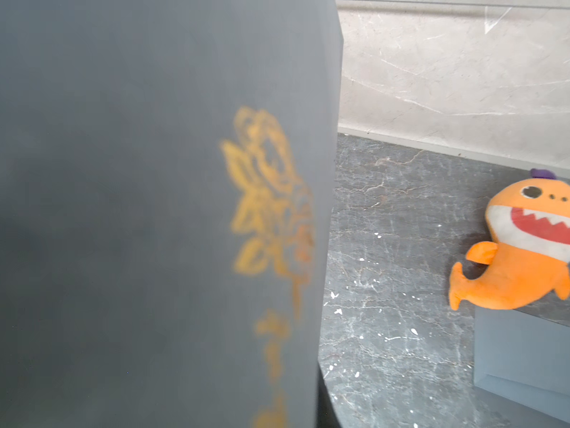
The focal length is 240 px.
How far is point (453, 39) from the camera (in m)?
0.371
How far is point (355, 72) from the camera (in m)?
0.467
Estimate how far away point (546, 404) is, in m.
0.303
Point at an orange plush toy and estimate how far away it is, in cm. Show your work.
Location: (525, 251)
Edges: (495, 309), (566, 183)
Apparent size = sqrt((566 - 495)^2 + (309 - 183)^2) = 145 px
Real size: about 19.5 cm
Depth = focal length * real size / apparent size = 240 * 19.5 / 145 = 32.3 cm
